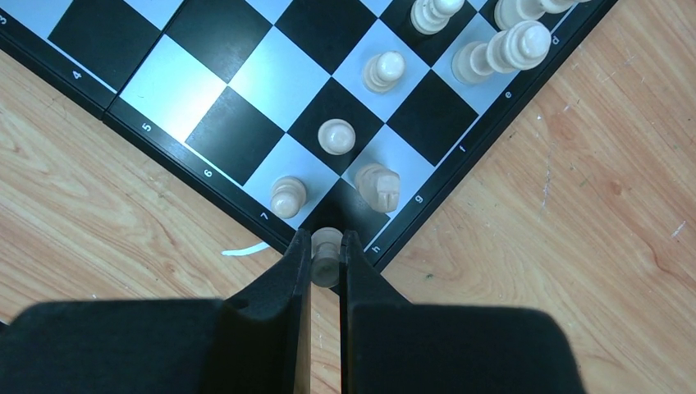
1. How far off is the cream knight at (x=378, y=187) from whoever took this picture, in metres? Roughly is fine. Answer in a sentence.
The cream knight at (x=378, y=187) lies at roughly 0.13 m from the camera.
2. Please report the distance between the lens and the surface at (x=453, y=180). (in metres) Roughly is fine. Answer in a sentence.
The z-distance from the camera to the surface at (x=453, y=180) is 0.17 m.
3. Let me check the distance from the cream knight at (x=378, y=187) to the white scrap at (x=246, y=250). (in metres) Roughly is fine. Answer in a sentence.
In the real scene, the cream knight at (x=378, y=187) and the white scrap at (x=246, y=250) are separated by 0.09 m, point to point.
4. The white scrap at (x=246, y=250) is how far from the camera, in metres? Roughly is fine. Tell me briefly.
The white scrap at (x=246, y=250) sits 0.18 m from the camera.
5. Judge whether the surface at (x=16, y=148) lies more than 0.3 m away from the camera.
No
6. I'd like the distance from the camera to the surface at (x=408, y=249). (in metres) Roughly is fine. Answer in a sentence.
The estimated depth of the surface at (x=408, y=249) from the camera is 0.19 m.
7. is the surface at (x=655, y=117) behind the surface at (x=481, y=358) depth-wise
Yes
